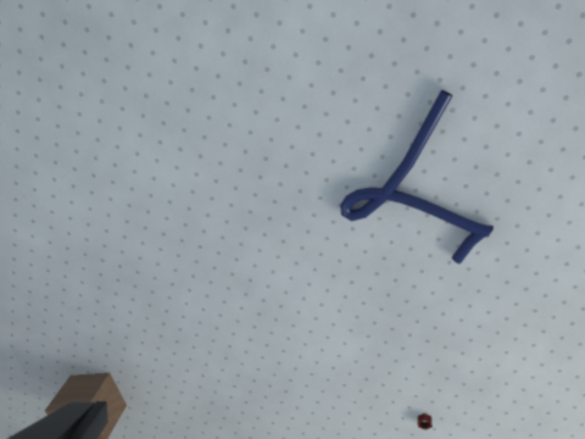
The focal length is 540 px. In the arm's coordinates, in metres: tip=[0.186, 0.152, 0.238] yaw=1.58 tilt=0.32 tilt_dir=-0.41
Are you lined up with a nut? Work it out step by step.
Nut: at (427, 423)
Spot straight below the gripper: (385, 119)
Offset right in the picture ≈ 0.045 m
Offset up in the picture ≈ -0.210 m
Picture right, in the arm's axes = (cos(yaw), sin(yaw)) = (cos(1.58), sin(1.58)) = (-0.009, 1.000)
Picture up, in the arm's axes = (-sin(yaw), cos(yaw)) = (-1.000, -0.009)
Move = offset right × picture right + offset up × picture up = 0.045 × (-0.009, 1.000) + (-0.210) × (-1.000, -0.009) = (0.210, 0.047) m
Goal = tip + move = (0.186, 0.152) + (0.210, 0.047) = (0.396, 0.199) m
Length of the move = √(0.210² + 0.047²) = 0.215 m
Lined up (within 0.02 m)? 0.215 ≥ 0.02, so no
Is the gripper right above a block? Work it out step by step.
Block: at (92, 392)
Spot straight below the gripper: (385, 119)
Offset right in the picture ≈ -0.186 m
Offset up in the picture ≈ -0.202 m
Picture right, in the arm's axes = (cos(yaw), sin(yaw)) = (cos(1.58), sin(1.58)) = (-0.009, 1.000)
Picture up, in the arm's axes = (-sin(yaw), cos(yaw)) = (-1.000, -0.009)
Move = offset right × picture right + offset up × picture up = -0.186 × (-0.009, 1.000) + (-0.202) × (-1.000, -0.009) = (0.204, -0.184) m
Goal = tip + move = (0.186, 0.152) + (0.204, -0.184) = (0.390, -0.032) m
Length of the move = √(0.204² + (-0.184)²) = 0.275 m
Lined up (within 0.02 m)? 0.275 ≥ 0.02, so no
